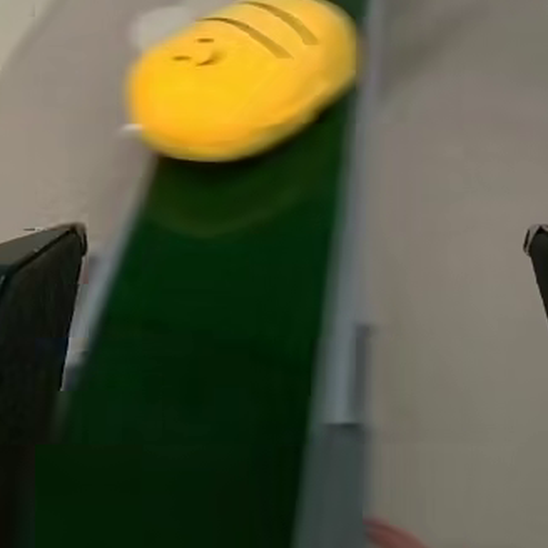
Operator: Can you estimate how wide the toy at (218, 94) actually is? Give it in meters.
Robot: Roughly 0.05 m.
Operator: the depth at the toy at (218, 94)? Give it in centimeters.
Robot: Roughly 23 cm.
